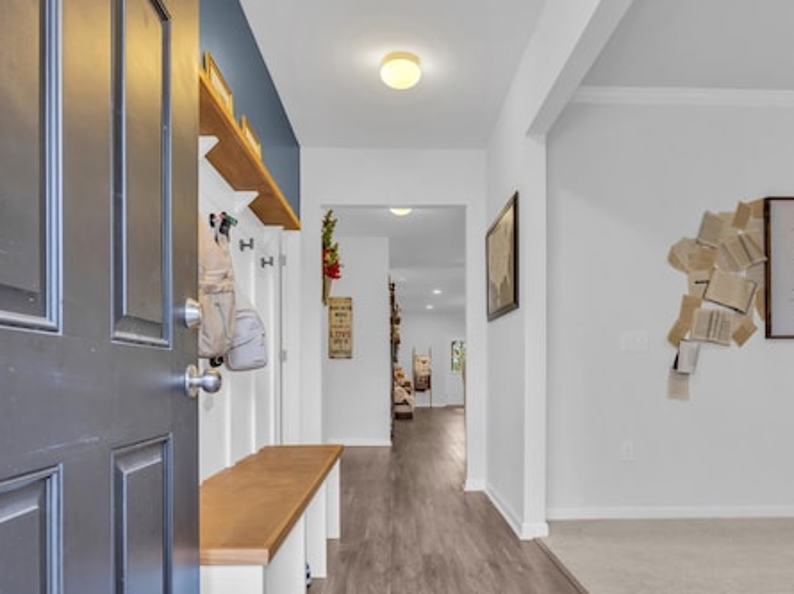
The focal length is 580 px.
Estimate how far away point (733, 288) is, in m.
3.312
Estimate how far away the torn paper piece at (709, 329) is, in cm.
332.0
